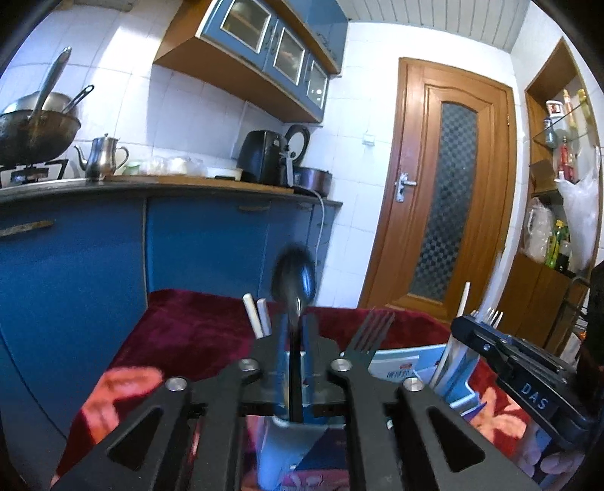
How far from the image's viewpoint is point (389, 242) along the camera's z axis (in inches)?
52.85

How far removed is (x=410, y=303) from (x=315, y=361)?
4.826 feet

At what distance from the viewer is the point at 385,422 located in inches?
1.98

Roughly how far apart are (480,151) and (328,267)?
129.4cm

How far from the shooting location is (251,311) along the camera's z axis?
5.16 inches

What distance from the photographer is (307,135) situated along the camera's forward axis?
137.8 cm

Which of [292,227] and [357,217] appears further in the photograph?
[357,217]

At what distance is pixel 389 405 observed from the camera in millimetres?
63

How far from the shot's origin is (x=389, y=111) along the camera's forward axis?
3.904 ft

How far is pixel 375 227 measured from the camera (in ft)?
4.565

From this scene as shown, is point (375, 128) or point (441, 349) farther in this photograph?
point (375, 128)

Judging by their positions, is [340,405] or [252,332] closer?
[340,405]

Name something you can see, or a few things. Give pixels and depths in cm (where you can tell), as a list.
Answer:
- dark metal spoon (294, 281): 12.3 cm
- wooden door (445, 196): 114.7 cm
- kettle (101, 157)
- blue utensil holder (286, 445): 8.8 cm

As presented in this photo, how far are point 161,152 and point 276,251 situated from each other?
0.668 metres

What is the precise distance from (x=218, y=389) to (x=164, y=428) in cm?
2.4

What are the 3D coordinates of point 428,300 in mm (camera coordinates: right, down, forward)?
(836, 263, 1296)

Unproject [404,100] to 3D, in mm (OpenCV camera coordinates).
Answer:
(684, -1000, 1110)

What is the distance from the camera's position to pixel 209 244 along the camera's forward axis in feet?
1.932
